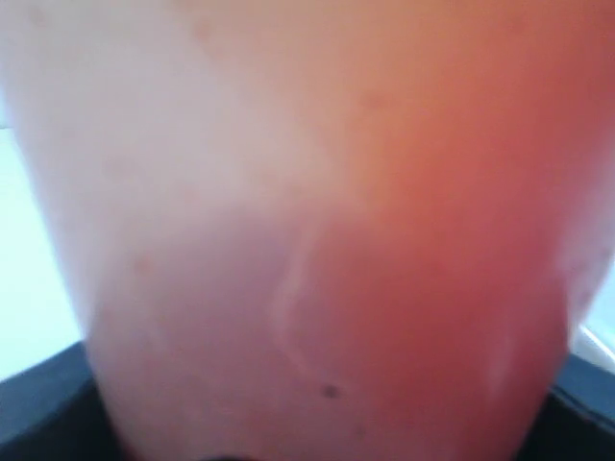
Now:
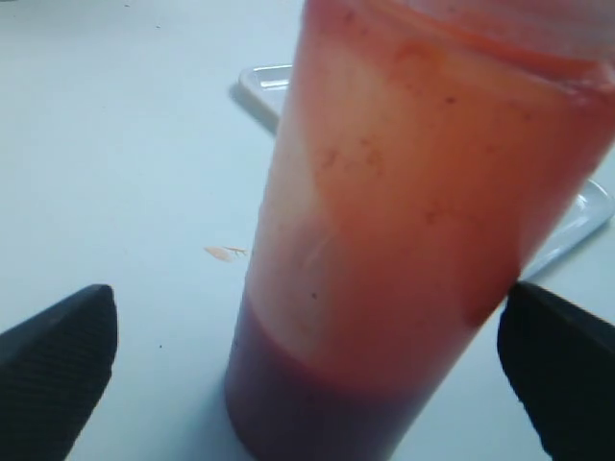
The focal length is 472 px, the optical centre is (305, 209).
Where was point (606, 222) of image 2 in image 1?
out of view
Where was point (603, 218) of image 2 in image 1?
out of view
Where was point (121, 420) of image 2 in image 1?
out of view
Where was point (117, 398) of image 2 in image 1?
out of view
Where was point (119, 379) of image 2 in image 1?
out of view
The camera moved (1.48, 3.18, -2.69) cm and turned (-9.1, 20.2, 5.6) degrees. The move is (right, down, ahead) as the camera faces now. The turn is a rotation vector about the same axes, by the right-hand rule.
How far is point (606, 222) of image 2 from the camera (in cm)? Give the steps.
In image 1: out of view, so can't triangulate
Estimated depth ≈ 35.3 cm
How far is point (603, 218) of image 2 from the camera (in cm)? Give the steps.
In image 1: out of view, so can't triangulate
Estimated depth ≈ 34.9 cm
